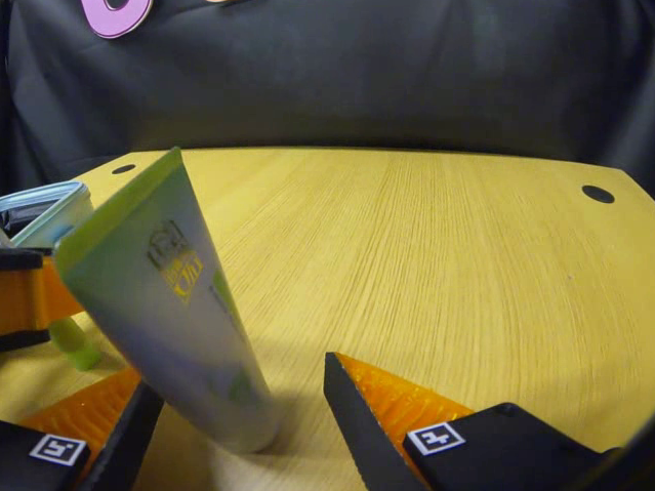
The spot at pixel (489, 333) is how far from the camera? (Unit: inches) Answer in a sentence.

The depth of the spot at pixel (489, 333) is 7.2 in.

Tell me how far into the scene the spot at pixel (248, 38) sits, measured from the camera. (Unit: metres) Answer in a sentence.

In camera coordinates, the spot at pixel (248, 38) has a depth of 0.463 m.

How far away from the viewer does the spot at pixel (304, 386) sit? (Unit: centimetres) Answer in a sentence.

The spot at pixel (304, 386) appears at a camera distance of 16.2 cm.

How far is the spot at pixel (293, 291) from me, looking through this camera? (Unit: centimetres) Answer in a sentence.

Looking through the camera, the spot at pixel (293, 291) is about 23.2 cm away.

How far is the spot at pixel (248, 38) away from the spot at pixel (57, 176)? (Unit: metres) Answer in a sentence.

The spot at pixel (248, 38) and the spot at pixel (57, 176) are 0.788 m apart.

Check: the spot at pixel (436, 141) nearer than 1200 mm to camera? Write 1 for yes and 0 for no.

1

